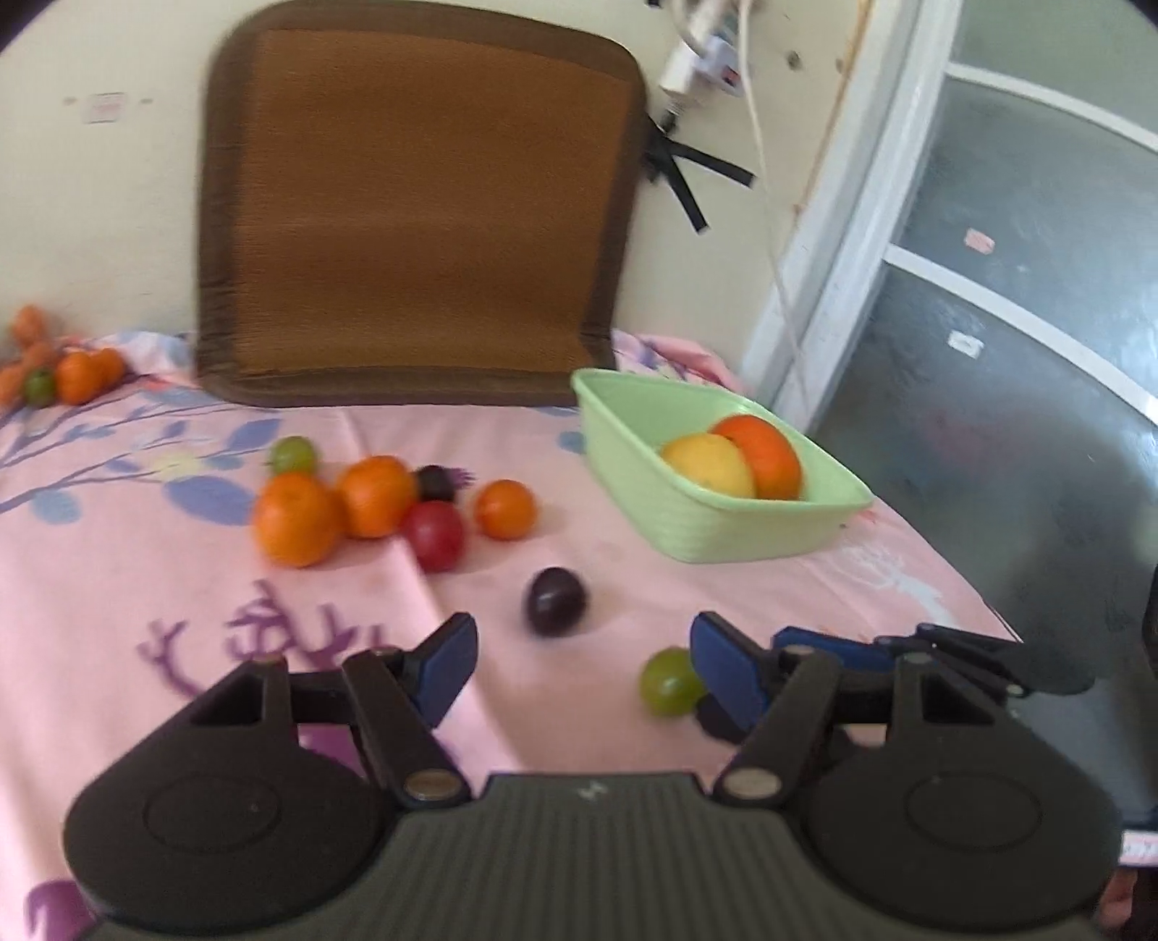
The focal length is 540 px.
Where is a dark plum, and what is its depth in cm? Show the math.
Pixel: (554, 600)
Endpoints: (538, 636), (571, 570)
Span in pixels = √((571 − 538)² + (636 − 570)²) = 74 px
Physical span ≈ 3.0 cm
Distance from the camera = focal length × physical span / span in pixels = 540 × 3.0 / 74 = 21.9 cm
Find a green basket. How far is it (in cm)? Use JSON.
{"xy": [695, 520], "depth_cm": 26.4}
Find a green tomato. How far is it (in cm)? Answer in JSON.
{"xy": [670, 681], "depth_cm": 18.7}
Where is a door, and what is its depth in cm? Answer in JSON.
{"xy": [1014, 325], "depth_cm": 39.8}
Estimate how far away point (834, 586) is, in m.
0.31
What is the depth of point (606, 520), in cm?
30.3
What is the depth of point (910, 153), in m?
0.45
